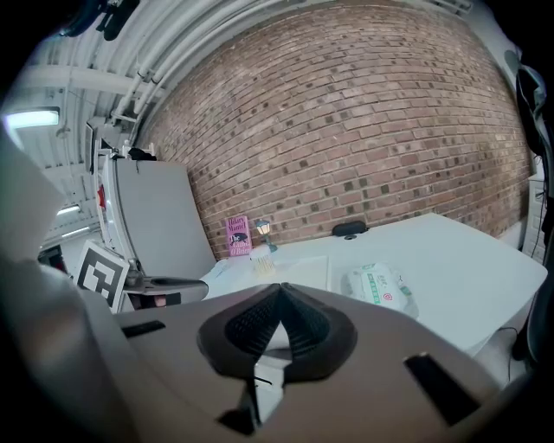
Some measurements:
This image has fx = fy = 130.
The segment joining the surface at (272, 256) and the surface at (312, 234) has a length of 0.25 meters.
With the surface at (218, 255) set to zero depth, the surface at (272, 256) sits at -0.35 meters.
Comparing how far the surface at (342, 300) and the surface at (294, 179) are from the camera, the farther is the surface at (294, 179).
